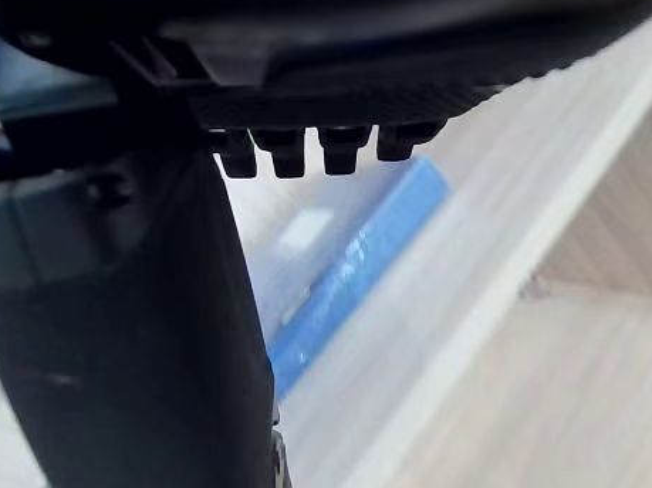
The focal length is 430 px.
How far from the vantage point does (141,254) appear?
53mm

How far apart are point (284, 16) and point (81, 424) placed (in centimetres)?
6.0

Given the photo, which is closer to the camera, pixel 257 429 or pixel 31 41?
pixel 31 41

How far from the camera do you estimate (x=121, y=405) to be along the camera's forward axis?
59 millimetres

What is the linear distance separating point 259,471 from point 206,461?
1.6 cm

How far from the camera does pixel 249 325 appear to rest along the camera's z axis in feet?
0.246

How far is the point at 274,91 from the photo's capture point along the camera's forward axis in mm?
57

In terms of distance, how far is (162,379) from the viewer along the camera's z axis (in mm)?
60

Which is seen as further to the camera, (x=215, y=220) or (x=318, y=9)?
(x=215, y=220)

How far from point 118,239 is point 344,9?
3.6 centimetres

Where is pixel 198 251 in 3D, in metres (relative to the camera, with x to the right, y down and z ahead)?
(-0.018, 0.001, 0.061)

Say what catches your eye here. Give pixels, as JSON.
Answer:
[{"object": "blue cover", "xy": [361, 268]}]

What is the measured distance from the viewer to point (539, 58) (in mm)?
51

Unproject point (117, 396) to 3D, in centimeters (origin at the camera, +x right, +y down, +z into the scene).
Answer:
(-2.9, 2.1, 5.8)

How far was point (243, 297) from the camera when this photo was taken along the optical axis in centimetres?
7.4

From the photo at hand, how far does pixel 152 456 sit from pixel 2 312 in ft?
0.100

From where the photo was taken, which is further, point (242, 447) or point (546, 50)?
point (242, 447)

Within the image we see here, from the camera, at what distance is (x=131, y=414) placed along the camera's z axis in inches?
2.36
